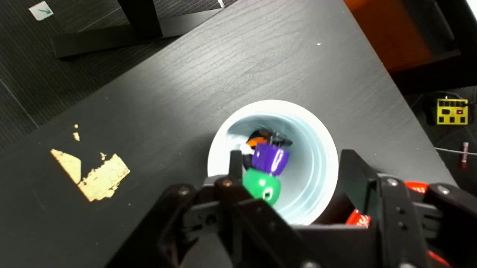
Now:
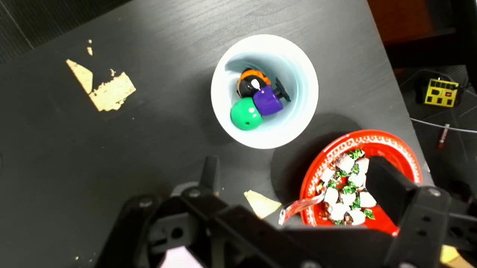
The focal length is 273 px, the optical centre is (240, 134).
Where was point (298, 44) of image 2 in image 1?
[302, 96]
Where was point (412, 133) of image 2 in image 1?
[446, 173]
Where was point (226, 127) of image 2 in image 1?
hidden
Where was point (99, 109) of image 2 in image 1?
[90, 199]
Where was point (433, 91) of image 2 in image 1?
[443, 111]
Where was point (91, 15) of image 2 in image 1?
[91, 84]
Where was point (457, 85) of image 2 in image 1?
[466, 101]
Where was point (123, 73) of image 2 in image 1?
[114, 155]
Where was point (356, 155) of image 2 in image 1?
hidden
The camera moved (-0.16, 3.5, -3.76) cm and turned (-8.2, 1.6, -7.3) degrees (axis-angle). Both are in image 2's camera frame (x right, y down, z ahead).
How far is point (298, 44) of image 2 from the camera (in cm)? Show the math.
Match in image 1: (302, 96)
Lens distortion: small
Corrected for the turn = (302, 96) rotated by (8.2, -1.6, 7.3) degrees = (303, 64)
Parallax in y = 64 - 44 = 20 px
Pixels from centre = 64 - 134 = -70 px
Depth = (focal length * move down - pixels from centre * move ahead) / parallax = (273 * 3.5 - (-70) * (-3.76)) / 20 = (955.5 - 263.2) / 20 = 692.3 / 20 = 34.6 cm
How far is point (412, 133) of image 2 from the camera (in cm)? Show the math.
Match in image 1: (446, 173)
Lens distortion: small
Corrected for the turn = (446, 173) rotated by (8.2, -1.6, 7.3) degrees = (427, 158)
Parallax in y = 158 - 133 = 25 px
Pixels from centre = 158 - 134 = 24 px
Depth = (focal length * move down - pixels from centre * move ahead) / parallax = (273 * 3.5 - 24 * (-3.76)) / 25 = (955.5 - (-90.24)) / 25 = 1045.74 / 25 = 41.8 cm
